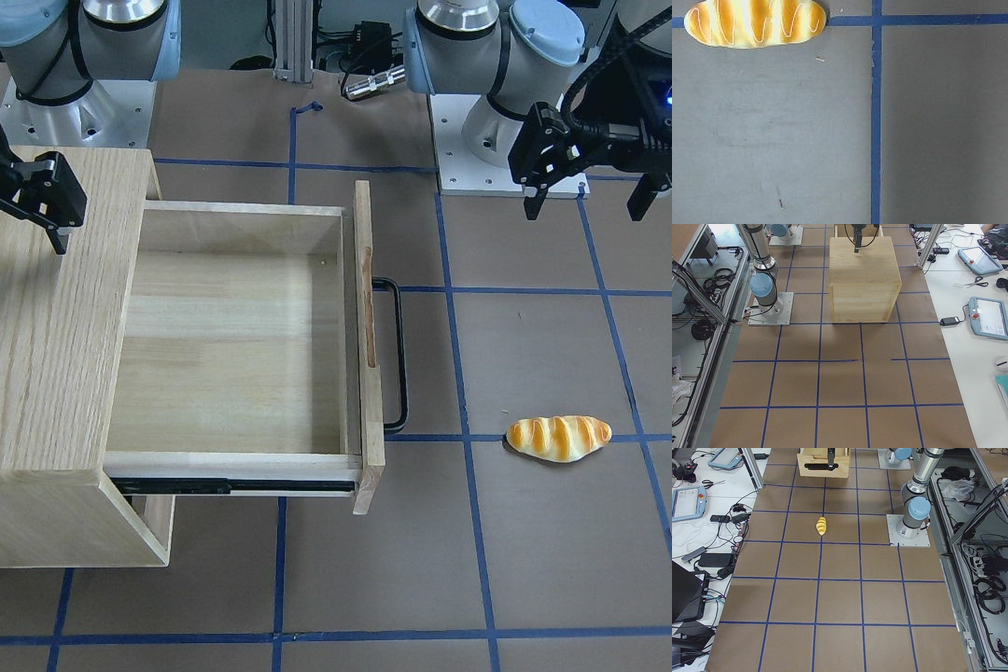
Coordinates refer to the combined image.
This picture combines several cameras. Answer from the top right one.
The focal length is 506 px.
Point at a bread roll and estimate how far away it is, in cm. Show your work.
Pixel: (755, 14)
Opposite edges: (685, 15), (827, 15)
Span in the image = 827 − 685 = 142 px
Physical span ≈ 13.5 cm
Depth = focal length × physical span / span in the image = 506 × 13.5 / 142 = 48.1 cm
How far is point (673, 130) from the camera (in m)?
0.530
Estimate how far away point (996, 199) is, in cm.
53.7
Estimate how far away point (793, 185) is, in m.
0.540
